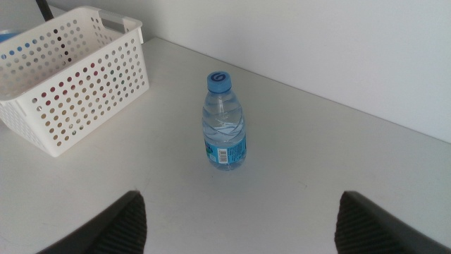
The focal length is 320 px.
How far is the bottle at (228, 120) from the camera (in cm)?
46.8
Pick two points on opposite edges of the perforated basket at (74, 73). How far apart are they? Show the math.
Actual size ≈ 22.6 cm
Opposite edges: (48, 21), (96, 127)
Size in pixels = √((96 - 48)² + (127 - 21)²) = 116 px
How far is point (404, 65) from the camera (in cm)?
50.2
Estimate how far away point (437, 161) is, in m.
0.508
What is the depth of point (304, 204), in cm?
46.8
